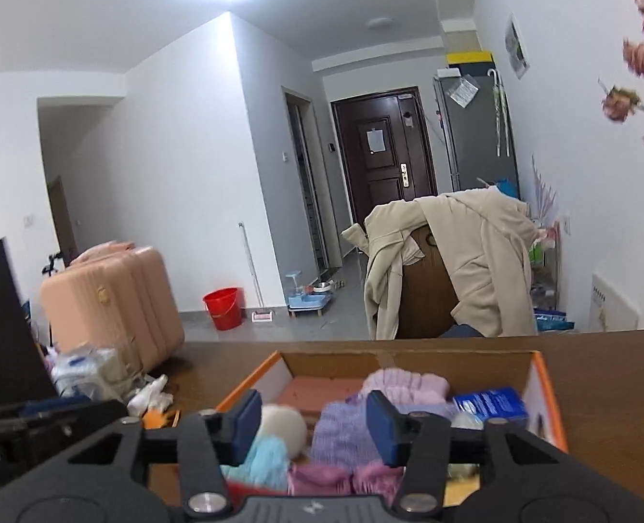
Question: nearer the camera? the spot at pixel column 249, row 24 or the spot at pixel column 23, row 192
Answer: That's the spot at pixel column 23, row 192.

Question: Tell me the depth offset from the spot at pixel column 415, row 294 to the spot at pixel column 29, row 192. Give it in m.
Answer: Looks like 0.99 m.

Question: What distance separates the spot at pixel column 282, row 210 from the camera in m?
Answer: 3.09 m, roughly.

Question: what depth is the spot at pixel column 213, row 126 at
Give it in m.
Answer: About 2.74 m.

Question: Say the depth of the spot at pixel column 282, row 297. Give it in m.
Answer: Close to 2.95 m.

